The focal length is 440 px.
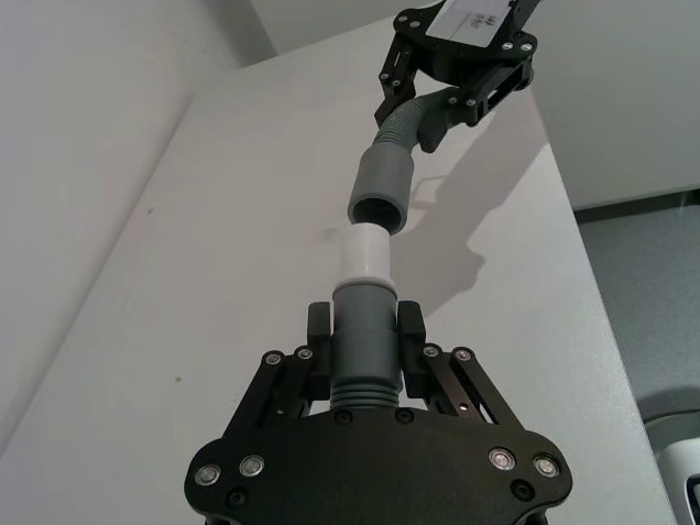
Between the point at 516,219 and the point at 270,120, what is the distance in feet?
1.32

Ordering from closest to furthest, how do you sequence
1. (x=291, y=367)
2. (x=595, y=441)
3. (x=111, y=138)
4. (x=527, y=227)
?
(x=291, y=367), (x=595, y=441), (x=527, y=227), (x=111, y=138)

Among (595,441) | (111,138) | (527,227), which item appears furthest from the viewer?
(111,138)

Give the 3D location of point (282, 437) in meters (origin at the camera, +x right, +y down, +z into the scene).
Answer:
(-0.018, 0.047, 0.116)

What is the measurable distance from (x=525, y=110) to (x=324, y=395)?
1.391ft

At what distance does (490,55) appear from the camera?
0.844ft

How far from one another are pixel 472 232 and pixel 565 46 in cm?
76.9

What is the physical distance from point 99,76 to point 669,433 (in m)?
1.23

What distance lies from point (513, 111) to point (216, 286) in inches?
14.50

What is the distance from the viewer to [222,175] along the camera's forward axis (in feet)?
1.89

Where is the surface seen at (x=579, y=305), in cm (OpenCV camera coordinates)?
(16.1, 3.0, 30.3)

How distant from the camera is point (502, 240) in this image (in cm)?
36.2

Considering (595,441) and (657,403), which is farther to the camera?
(657,403)

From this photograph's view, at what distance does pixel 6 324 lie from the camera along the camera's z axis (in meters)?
0.45

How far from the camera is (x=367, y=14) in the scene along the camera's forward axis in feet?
2.63

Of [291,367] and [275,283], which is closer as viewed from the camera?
[291,367]

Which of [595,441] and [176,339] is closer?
[595,441]

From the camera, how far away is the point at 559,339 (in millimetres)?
292

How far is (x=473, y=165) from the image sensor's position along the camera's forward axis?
0.43 meters

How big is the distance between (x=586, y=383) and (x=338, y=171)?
334 mm

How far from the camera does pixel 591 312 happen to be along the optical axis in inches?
11.70

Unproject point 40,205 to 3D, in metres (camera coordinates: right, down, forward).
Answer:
(-0.362, -0.067, 0.503)

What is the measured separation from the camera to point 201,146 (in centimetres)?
64.7
